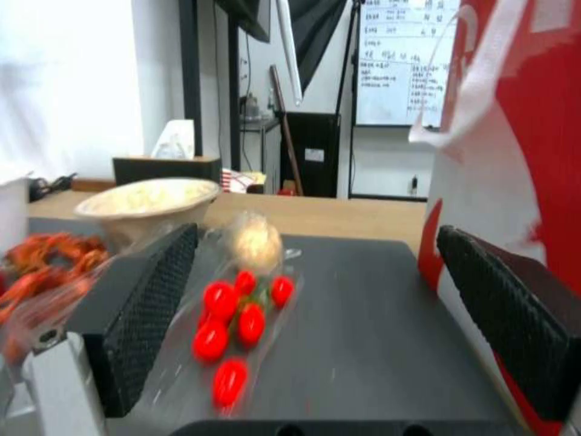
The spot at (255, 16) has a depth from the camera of 1.14 meters.
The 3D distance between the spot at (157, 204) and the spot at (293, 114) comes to 2.22 meters.
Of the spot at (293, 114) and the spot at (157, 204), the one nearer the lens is the spot at (157, 204).
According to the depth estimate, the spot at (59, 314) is 0.27 meters from the camera.
